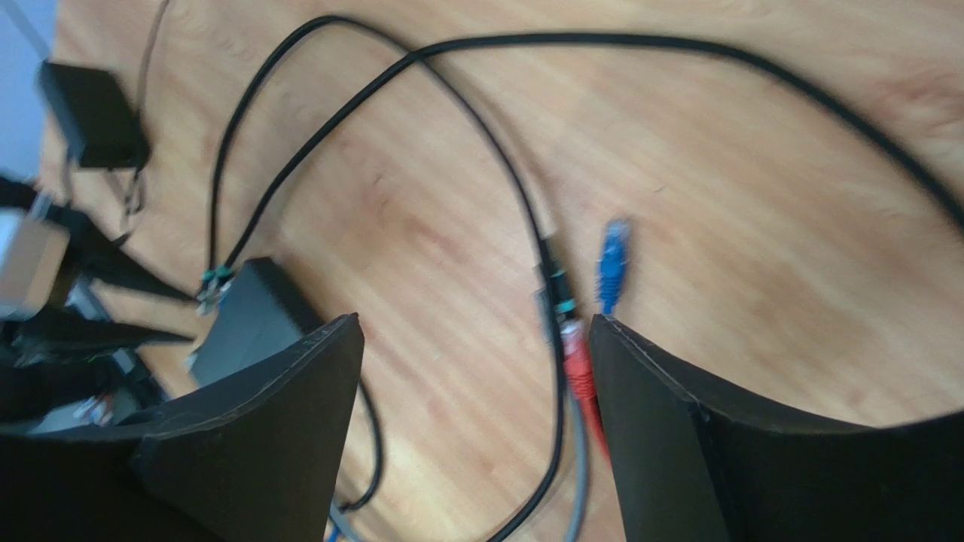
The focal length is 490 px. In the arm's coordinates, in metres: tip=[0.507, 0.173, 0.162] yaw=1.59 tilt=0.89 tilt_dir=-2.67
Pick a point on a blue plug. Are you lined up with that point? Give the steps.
Blue plug: pixel (614, 258)
Going straight down, the gripper lands at: (597, 276)
Error right in the picture ≈ 0.011 m
Error up in the picture ≈ 0.011 m
Picture right, in the arm's axes = (cos(yaw), sin(yaw)) = (cos(1.59), sin(1.59)) = (-0.019, 1.000)
Picture up, in the arm's axes = (-sin(yaw), cos(yaw)) = (-1.000, -0.019)
Move = error right × picture right + error up × picture up = 0.011 × (-0.019, 1.000) + 0.011 × (-1.000, -0.019) = (-0.011, 0.011) m
Target = tip + move = (0.507, 0.173) + (-0.011, 0.011) = (0.496, 0.184) m
Distance to move = √((-0.011)² + 0.011²) = 0.016 m
Lined up (within 0.02 m)? 0.016 < 0.02, so yes
